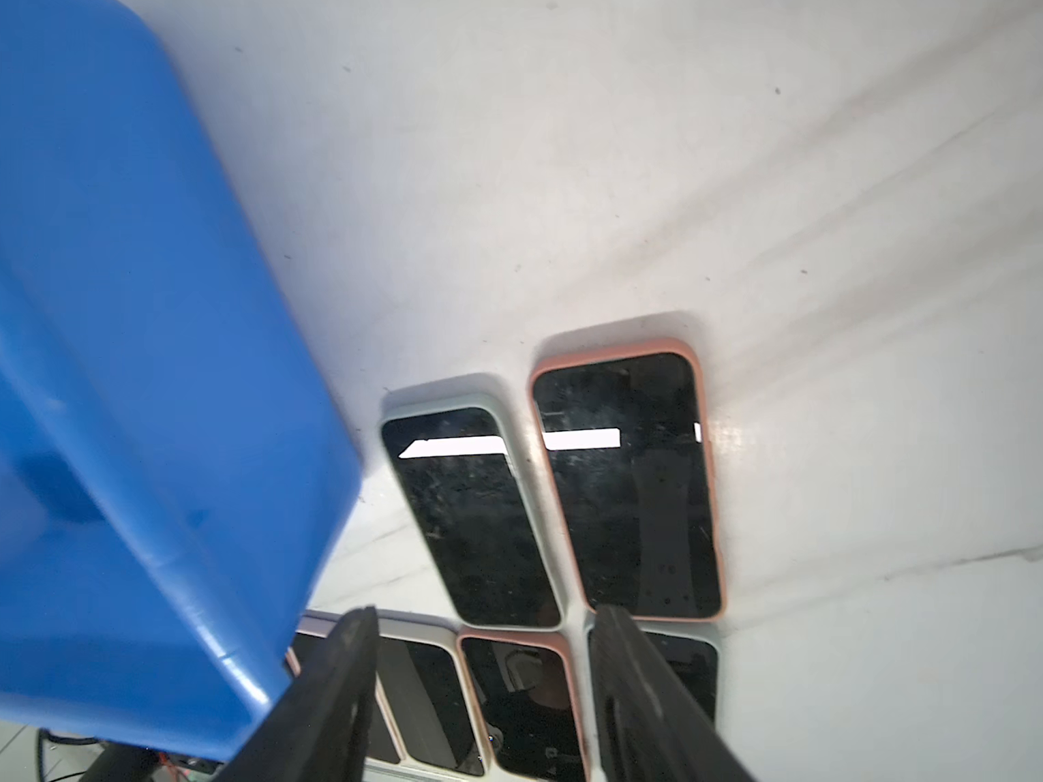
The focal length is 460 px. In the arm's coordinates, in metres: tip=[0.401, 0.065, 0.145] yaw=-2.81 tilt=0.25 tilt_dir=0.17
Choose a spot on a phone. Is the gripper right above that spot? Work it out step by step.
Phone: at (618, 402)
Where the gripper would land: (559, 378)
Offset right in the picture ~ 0.026 m
Offset up in the picture ~ -0.008 m
Picture right, in the arm's axes = (cos(yaw), sin(yaw)) = (cos(-2.81), sin(-2.81)) = (-0.946, -0.326)
Picture up, in the arm's axes = (-sin(yaw), cos(yaw)) = (0.326, -0.946)
Move = offset right * picture right + offset up * picture up = 0.026 * (-0.946, -0.326) + (-0.008) * (0.326, -0.946) = (-0.027, -0.001) m
Goal = tip + move = (0.401, 0.065) + (-0.027, -0.001) = (0.374, 0.064) m
Length of the move = sqrt((-0.027)**2 + (-0.001)**2) = 0.027 m
Lined up (within 0.02 m)? 0.027 >= 0.02, so no
